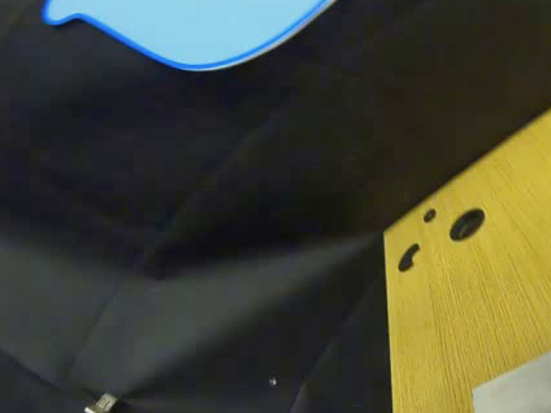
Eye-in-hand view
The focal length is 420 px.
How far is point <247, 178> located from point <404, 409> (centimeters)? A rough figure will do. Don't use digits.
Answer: thirty-seven centimetres
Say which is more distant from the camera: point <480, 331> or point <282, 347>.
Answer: point <282, 347>
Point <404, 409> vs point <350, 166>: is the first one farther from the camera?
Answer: no
